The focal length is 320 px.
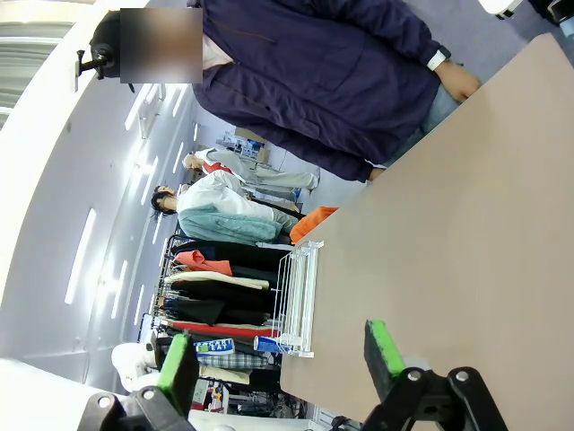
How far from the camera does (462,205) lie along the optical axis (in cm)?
50.4

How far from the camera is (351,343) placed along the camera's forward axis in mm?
765

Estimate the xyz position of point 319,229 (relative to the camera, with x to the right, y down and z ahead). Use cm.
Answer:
(11.6, 2.7, 117.1)

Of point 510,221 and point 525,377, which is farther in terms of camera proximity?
point 510,221

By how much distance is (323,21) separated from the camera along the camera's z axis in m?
0.581

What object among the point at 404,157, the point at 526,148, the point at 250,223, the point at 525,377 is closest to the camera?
the point at 525,377

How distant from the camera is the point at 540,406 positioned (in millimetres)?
259

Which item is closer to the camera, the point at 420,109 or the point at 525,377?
the point at 525,377

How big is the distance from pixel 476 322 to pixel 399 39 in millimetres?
560

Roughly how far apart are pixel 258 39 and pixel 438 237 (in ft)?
1.749

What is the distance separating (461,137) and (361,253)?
40.1 cm

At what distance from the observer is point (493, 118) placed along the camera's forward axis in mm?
453

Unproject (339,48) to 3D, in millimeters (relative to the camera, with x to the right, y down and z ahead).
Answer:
(107, -358, 602)

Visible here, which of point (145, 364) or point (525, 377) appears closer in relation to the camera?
point (525, 377)

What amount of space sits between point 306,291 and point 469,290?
72.5 centimetres

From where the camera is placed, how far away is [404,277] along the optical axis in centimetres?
63.0

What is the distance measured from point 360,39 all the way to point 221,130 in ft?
15.887

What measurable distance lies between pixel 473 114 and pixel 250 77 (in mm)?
461

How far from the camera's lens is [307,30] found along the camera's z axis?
1.918 ft

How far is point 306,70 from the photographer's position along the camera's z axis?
632 mm

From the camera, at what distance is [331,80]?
0.640m

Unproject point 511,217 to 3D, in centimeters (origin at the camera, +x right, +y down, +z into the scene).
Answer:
(32.4, -0.6, 39.2)

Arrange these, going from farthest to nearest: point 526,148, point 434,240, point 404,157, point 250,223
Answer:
point 250,223, point 404,157, point 434,240, point 526,148
